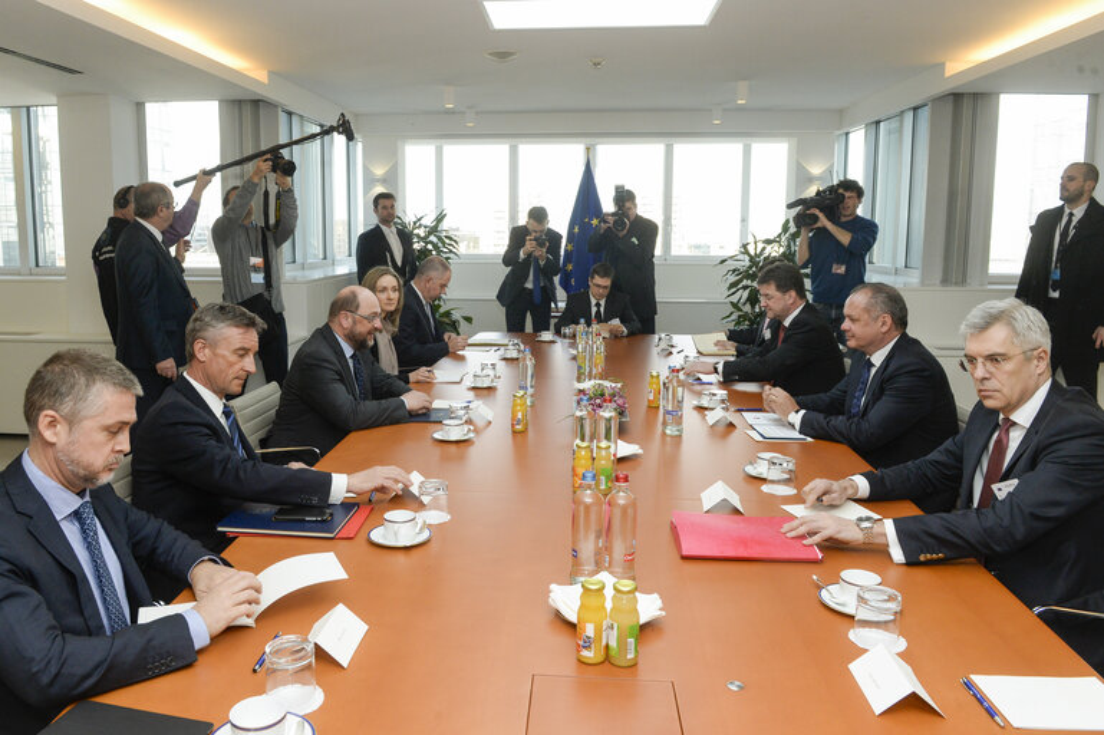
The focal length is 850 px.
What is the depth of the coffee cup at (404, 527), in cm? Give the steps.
Edges: (383, 526), (425, 526)
Actual size across the line of sight ≈ 10.5 cm
Size in the image = 425 − 383 = 42 px
Distance from the camera = focal length × actual size ÷ size in the image = 850 × 10.5 ÷ 42 = 212.5 cm
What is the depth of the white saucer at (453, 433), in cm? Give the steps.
Edges: (431, 435), (475, 433)
Actual size across the line of sight ≈ 16.4 cm
Size in the image = √((475 − 431)² + (435 − 433)²) = 44 px
Distance from the camera = focal length × actual size ÷ size in the image = 850 × 16.4 ÷ 44 = 316.8 cm
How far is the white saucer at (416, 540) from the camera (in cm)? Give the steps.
Edges: (367, 536), (430, 539)
Actual size across the line of sight ≈ 15.8 cm
Size in the image = √((430 − 367)² + (539 − 536)²) = 63 px
Distance from the camera = focal length × actual size ÷ size in the image = 850 × 15.8 ÷ 63 = 213.2 cm
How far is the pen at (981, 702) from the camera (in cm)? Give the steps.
Edges: (962, 677), (1005, 727)
Actual size across the line of sight ≈ 10.9 cm
Size in the image = √((1005 − 962)² + (727 − 677)²) = 66 px
Distance from the camera = focal length × actual size ÷ size in the image = 850 × 10.9 ÷ 66 = 140.4 cm
